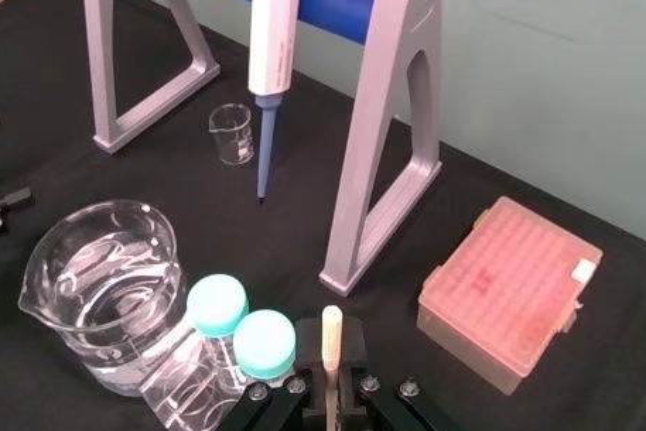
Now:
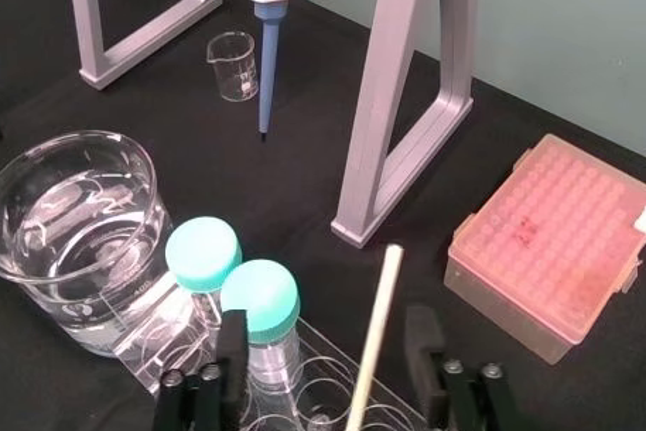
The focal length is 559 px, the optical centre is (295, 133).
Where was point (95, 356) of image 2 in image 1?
[115, 395]
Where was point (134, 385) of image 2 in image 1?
[152, 419]
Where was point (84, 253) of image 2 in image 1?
[107, 303]
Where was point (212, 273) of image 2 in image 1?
[226, 321]
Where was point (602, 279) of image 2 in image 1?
[546, 321]
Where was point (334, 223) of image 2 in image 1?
[322, 275]
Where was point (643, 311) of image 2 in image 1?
[585, 348]
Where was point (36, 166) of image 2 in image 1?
[72, 228]
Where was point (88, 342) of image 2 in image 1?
[113, 382]
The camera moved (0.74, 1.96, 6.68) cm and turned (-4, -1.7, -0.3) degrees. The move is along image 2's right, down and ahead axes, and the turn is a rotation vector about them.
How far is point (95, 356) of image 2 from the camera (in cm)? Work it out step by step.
In image 1: (115, 395)
Lens distortion: small
Corrected for the turn = (115, 395) rotated by (4, 1.7, 0.3) degrees = (137, 346)
Disparity in x = 137 - 95 = 42 px
Pixels from centre = 137 - 295 = -158 px
Depth = (focal length * move right - pixels from centre * move ahead) / disparity = (559 * 0.74 - (-158) * 6.68) / 42 = (413.66 - (-1055.44)) / 42 = 1469.1 / 42 = 35.0 cm
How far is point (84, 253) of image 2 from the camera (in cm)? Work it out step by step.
In image 1: (107, 303)
Lens distortion: small
Corrected for the turn = (107, 303) rotated by (4, 1.7, 0.3) degrees = (128, 259)
Disparity in x = 128 - 84 = 44 px
Pixels from centre = 128 - 295 = -167 px
Depth = (focal length * move right - pixels from centre * move ahead) / disparity = (559 * 0.74 - (-167) * 6.68) / 44 = (413.66 - (-1115.56)) / 44 = 1529.22 / 44 = 34.8 cm
